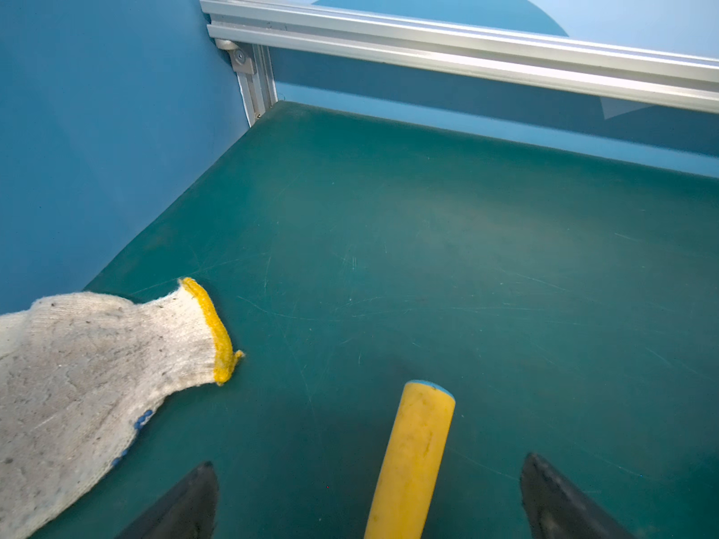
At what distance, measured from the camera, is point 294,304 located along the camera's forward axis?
205 mm

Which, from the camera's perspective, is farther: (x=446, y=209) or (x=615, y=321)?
(x=446, y=209)

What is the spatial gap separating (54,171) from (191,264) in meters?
0.13

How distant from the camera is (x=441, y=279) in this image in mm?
221

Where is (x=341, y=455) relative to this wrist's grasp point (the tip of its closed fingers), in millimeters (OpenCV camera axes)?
(-11, 33, 57)

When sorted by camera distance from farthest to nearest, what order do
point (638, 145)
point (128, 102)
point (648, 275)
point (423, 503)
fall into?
point (638, 145)
point (128, 102)
point (648, 275)
point (423, 503)

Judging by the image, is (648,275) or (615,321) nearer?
(615,321)

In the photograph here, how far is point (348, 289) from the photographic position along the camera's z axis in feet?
0.70

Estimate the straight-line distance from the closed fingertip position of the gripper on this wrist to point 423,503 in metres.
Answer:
0.05

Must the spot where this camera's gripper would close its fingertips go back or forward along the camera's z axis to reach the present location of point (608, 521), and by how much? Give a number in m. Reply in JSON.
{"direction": "back", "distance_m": 0.029}

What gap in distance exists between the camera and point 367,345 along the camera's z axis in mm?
187

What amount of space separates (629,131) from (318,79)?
0.35 m

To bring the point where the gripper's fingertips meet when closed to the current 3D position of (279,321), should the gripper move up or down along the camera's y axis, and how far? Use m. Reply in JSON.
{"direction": "up", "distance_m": 0.023}

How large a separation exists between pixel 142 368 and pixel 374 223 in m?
0.18

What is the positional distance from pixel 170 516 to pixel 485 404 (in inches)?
5.96

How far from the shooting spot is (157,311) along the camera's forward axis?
18.6 centimetres

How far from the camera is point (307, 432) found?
0.509 feet

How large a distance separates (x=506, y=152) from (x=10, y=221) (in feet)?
1.42

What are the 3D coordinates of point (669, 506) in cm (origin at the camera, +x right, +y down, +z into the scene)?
(15.0, 10.7, 13.6)

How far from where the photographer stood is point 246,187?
284mm

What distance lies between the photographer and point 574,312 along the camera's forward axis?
0.671ft

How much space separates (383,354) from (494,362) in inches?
2.69

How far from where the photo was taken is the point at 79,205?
0.845 feet

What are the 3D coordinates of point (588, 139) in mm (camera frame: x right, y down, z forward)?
(255, -134, 334)

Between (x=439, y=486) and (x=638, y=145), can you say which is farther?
(x=638, y=145)

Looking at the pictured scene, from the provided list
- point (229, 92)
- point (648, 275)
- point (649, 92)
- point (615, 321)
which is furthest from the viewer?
point (229, 92)

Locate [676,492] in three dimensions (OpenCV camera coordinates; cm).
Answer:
(15.7, 10.3, 14.0)
